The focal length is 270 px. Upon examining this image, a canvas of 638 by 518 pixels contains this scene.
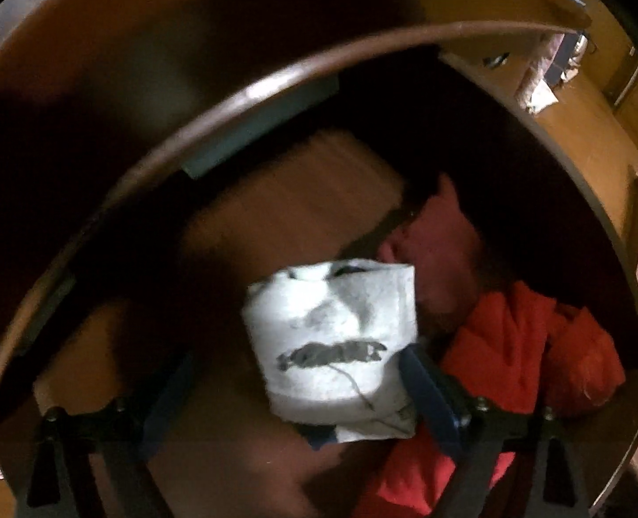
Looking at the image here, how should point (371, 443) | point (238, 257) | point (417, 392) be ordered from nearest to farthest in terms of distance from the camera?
point (417, 392) < point (371, 443) < point (238, 257)

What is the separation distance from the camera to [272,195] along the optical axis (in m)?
0.160

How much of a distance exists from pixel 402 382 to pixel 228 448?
105mm

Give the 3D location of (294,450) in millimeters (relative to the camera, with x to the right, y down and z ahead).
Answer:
(-12, 102, 117)

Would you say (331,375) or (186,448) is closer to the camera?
(331,375)

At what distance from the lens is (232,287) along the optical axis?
146mm

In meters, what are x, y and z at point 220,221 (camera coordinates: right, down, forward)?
(-0.060, -0.023, 0.158)

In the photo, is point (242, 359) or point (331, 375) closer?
point (331, 375)

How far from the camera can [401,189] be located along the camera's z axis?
15.5 cm

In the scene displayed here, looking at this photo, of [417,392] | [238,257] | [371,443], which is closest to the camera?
[417,392]

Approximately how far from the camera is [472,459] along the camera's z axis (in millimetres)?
43

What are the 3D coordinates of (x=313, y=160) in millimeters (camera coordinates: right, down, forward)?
(-3, -63, 165)

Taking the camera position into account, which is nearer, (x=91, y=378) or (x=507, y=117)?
(x=507, y=117)

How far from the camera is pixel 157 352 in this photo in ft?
0.445

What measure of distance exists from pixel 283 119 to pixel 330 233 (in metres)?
0.092

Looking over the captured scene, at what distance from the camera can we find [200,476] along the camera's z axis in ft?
0.367

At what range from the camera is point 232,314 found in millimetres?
142

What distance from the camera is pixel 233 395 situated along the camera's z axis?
129 millimetres

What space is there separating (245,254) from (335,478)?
13.8 centimetres

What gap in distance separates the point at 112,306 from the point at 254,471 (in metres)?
0.141

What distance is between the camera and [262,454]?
0.384 feet

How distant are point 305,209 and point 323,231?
0.018 meters

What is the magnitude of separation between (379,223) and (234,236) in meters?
0.085
